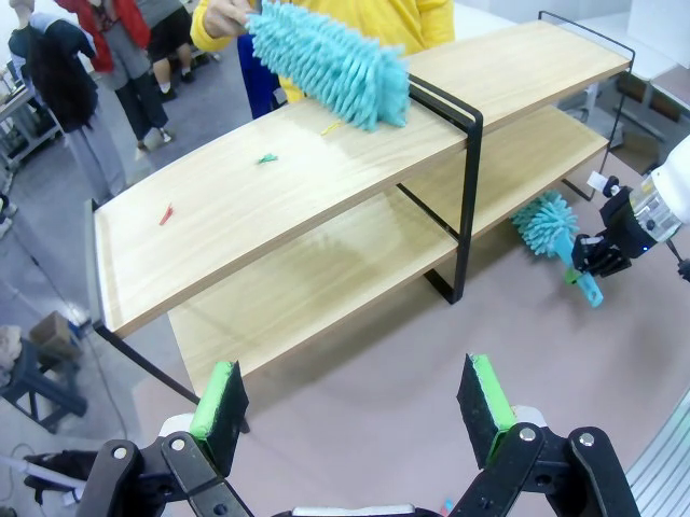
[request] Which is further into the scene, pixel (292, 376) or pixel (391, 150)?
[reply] pixel (292, 376)
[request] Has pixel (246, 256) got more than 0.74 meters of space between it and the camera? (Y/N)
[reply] N
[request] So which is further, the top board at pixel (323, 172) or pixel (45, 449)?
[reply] pixel (45, 449)
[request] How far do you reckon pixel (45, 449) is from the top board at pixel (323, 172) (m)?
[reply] 2.180
